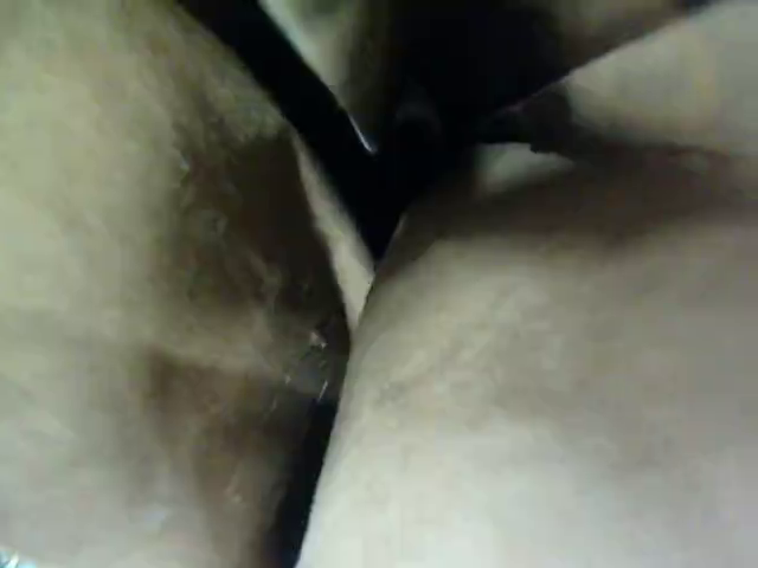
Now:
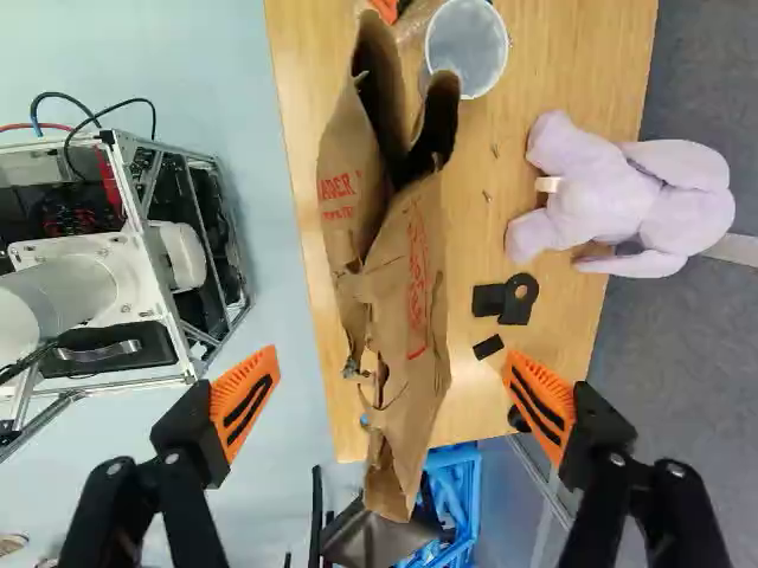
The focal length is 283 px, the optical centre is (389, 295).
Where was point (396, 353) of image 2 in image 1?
moved
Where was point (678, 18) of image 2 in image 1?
out of view
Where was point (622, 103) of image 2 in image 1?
out of view
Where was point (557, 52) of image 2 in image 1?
out of view
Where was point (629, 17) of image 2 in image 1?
out of view
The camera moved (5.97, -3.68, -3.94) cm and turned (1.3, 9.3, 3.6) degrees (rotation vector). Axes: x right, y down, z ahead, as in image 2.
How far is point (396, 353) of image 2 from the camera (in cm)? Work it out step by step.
Same point in image 1: it moved, so can't triangulate
Estimated depth ≈ 22.5 cm
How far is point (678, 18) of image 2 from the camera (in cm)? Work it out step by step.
Same point in image 1: out of view, so can't triangulate
Estimated depth ≈ 41.6 cm
